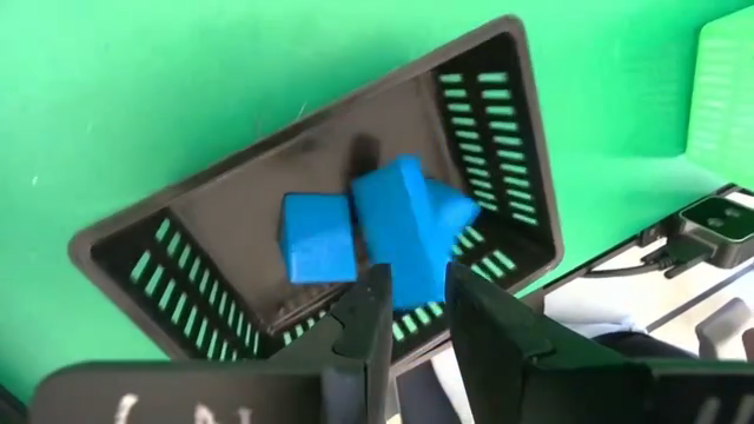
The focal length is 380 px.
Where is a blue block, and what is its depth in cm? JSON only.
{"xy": [318, 252], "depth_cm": 15.4}
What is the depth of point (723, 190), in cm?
28.1
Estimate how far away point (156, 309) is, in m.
0.13
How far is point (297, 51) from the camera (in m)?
0.15
